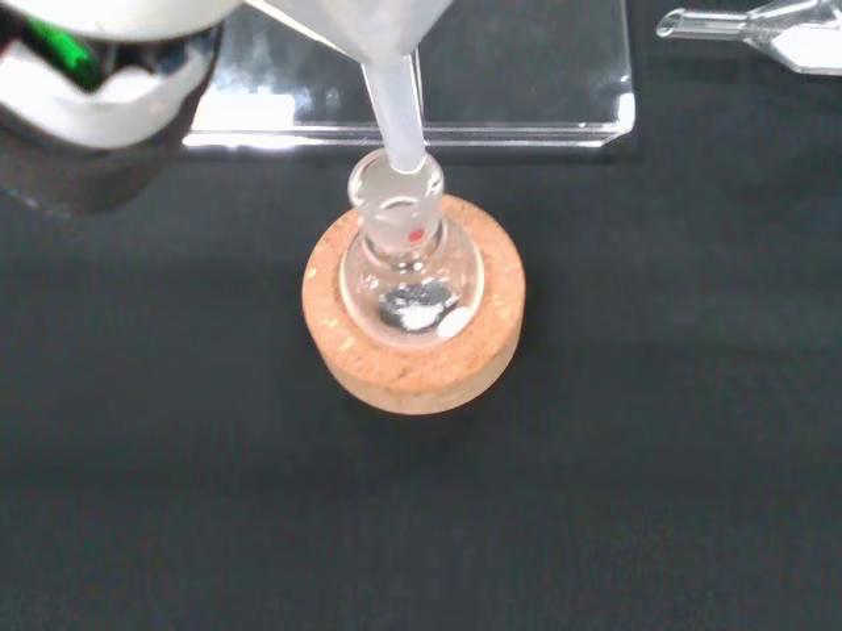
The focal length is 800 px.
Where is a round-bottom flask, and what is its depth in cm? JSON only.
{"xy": [411, 270], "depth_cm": 25.6}
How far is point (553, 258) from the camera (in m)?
0.316
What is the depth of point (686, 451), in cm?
28.2
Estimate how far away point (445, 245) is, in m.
0.260
